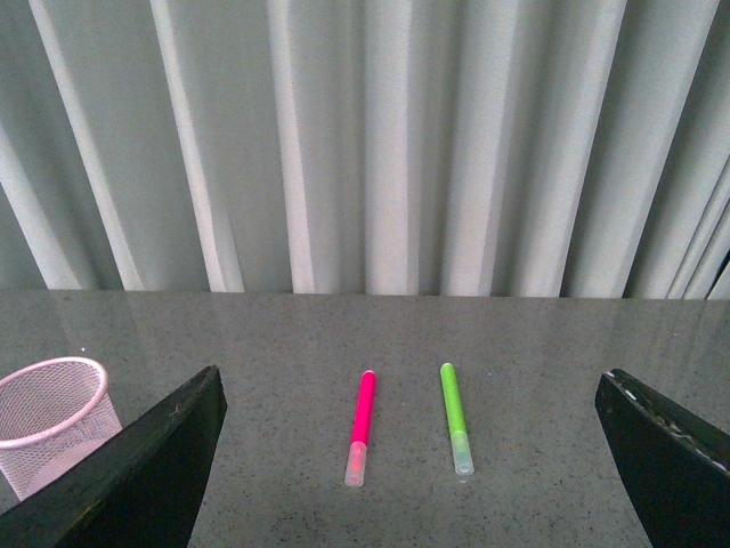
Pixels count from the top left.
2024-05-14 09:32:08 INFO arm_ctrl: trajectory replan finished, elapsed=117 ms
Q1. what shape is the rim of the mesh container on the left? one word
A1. Round

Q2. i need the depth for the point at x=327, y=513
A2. The point at x=327, y=513 sits 36.0 cm from the camera.

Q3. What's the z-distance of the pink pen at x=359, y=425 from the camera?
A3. The distance from the camera to the pink pen at x=359, y=425 is 42.3 cm.

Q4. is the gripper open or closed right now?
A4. The gripper is open.

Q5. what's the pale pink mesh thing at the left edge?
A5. It's a small mesh basket or bin.

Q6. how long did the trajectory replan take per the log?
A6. The replan took 117 ms.

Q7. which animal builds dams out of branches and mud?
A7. The beaver

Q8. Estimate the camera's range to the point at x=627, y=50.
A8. Seen from the camera, the point at x=627, y=50 lies at a depth of 50.6 cm.

